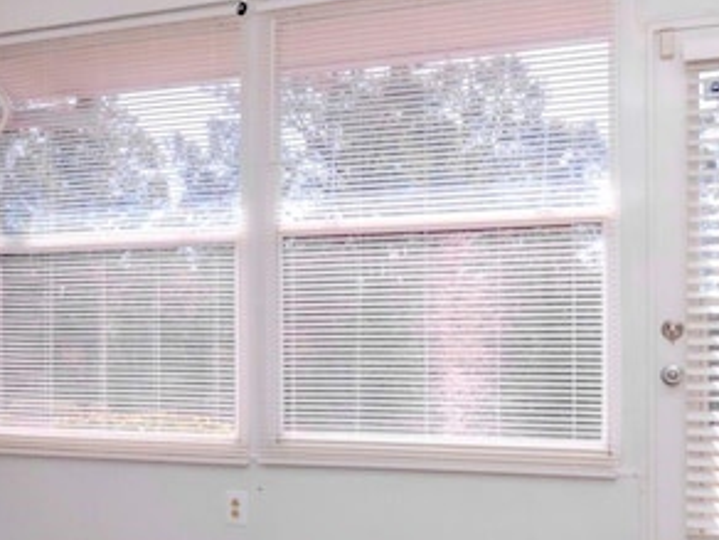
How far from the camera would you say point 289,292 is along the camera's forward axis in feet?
9.00

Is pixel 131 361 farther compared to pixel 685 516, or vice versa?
pixel 131 361

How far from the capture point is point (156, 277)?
9.66 feet

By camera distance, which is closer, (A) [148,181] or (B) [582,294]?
(B) [582,294]

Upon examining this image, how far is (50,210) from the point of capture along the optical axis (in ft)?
10.3

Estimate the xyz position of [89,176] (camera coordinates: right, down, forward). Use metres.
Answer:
(-1.01, -0.34, 3.07)

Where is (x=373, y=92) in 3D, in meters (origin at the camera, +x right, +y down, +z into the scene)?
(0.05, -0.59, 2.69)

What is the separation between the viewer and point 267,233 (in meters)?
2.78

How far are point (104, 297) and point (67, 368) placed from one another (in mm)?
321

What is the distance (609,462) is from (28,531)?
87.8 inches

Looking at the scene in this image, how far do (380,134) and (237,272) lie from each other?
2.32 ft

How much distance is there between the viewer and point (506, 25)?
255 cm

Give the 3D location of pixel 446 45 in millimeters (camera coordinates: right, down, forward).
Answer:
(296, -728, 2612)

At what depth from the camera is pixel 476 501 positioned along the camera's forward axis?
2.44 metres

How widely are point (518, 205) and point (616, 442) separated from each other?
0.81m

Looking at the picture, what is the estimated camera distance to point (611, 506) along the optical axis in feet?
7.49

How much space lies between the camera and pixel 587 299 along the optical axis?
239cm

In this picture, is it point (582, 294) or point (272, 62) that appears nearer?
point (582, 294)

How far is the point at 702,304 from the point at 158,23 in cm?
216

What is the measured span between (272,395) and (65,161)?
124cm

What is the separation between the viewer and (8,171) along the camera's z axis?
127 inches
